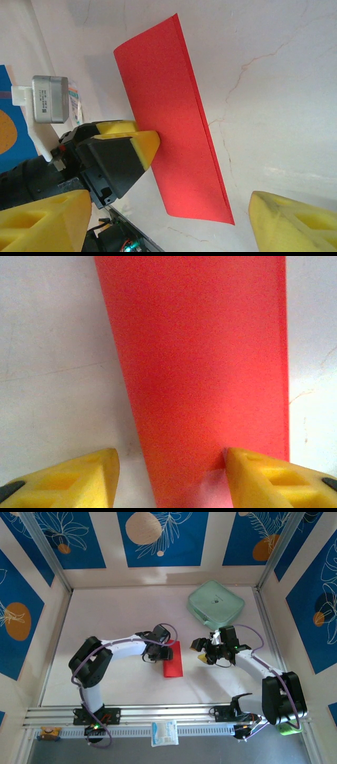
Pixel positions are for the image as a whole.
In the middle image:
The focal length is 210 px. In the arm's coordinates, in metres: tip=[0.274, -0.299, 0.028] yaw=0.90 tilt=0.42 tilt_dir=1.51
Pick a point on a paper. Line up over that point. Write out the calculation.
Paper: at (200, 360)
Spot straight below the gripper: (165, 447)
Offset right in the image ≈ 0.018 m
Offset up in the image ≈ 0.043 m
Image right, in the arm's axes = (cos(yaw), sin(yaw)) = (cos(0.90), sin(0.90)) = (0.622, 0.783)
Image up, in the arm's axes = (-sin(yaw), cos(yaw)) = (-0.783, 0.622)
Move = offset right × image right + offset up × image up = 0.018 × (0.622, 0.783) + 0.043 × (-0.783, 0.622) = (-0.022, 0.041) m
New position = tip + move = (0.274, -0.299) + (-0.022, 0.041) = (0.252, -0.258) m
Distance to move = √((-0.022)² + 0.041²) = 0.047 m
Lined up before the move (within 0.02 m)? 0.047 ≥ 0.02, so no
